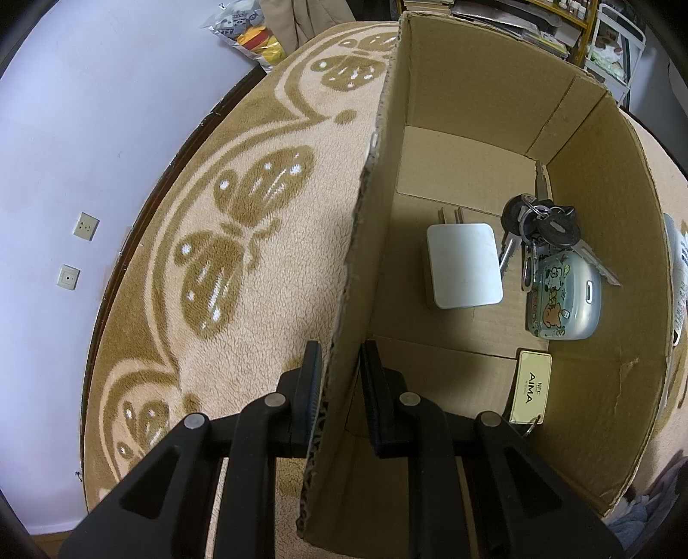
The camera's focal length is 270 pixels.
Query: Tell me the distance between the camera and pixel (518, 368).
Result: approximately 5.6 inches
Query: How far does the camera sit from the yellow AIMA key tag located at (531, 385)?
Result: approximately 5.3 inches
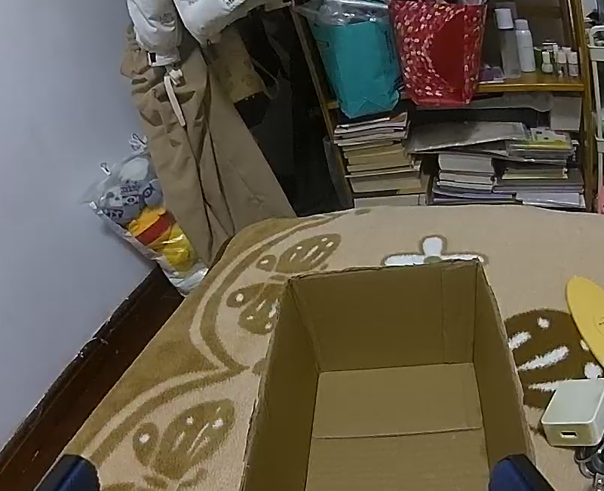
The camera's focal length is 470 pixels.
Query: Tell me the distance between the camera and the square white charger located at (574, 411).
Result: approximately 10.9 inches
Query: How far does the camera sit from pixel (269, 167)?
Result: approximately 49.8 inches
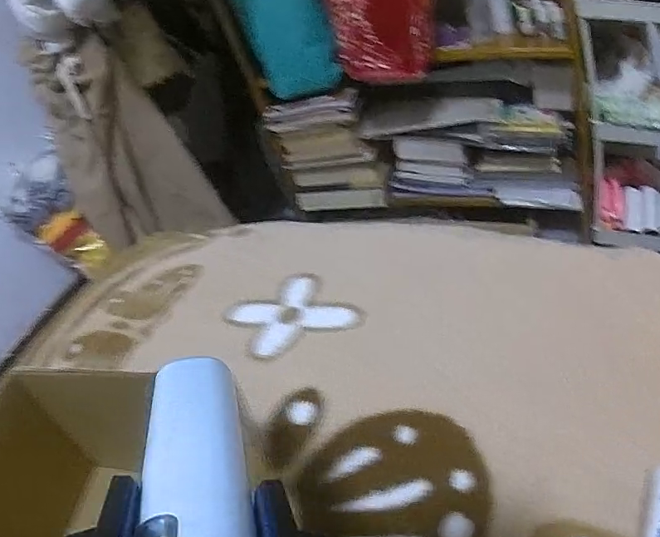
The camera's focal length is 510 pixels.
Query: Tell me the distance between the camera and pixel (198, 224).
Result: approximately 47.1 inches
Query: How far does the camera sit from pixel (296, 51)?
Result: approximately 37.4 inches
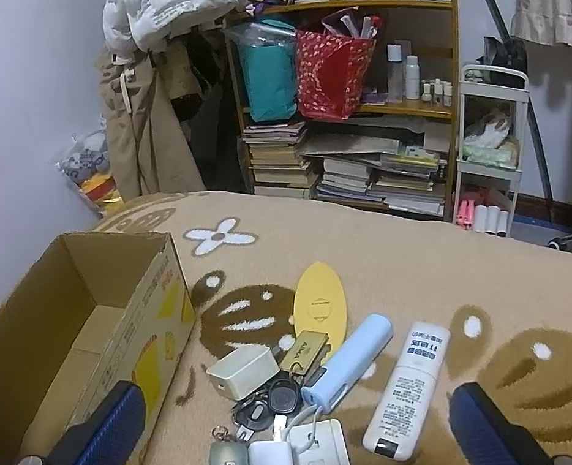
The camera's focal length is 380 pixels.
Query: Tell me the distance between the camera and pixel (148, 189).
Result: approximately 51.0 inches
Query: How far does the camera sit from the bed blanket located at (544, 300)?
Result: approximately 13.9 inches
